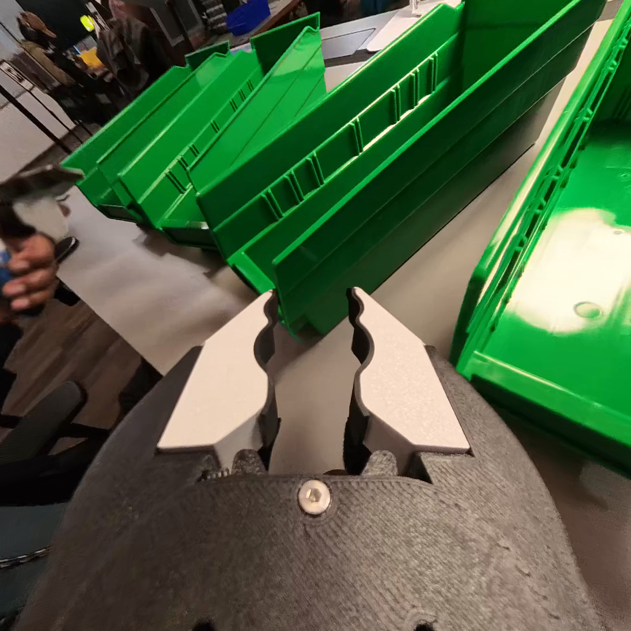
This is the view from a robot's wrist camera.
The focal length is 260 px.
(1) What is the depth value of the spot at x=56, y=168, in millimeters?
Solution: I'd estimate 251 mm.
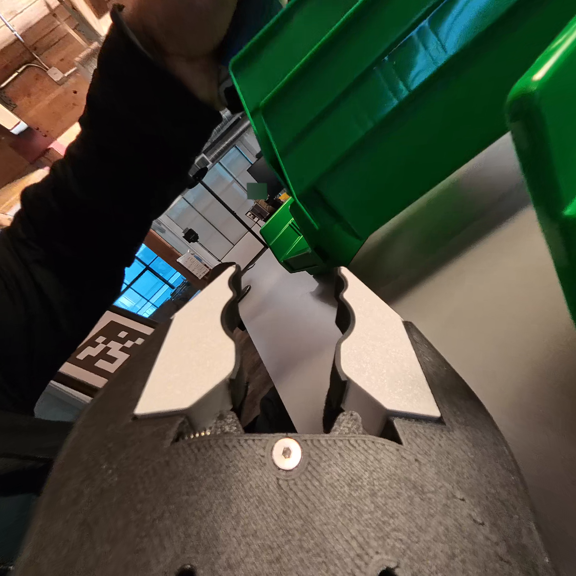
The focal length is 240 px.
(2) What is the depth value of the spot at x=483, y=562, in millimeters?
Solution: I'd estimate 38 mm.
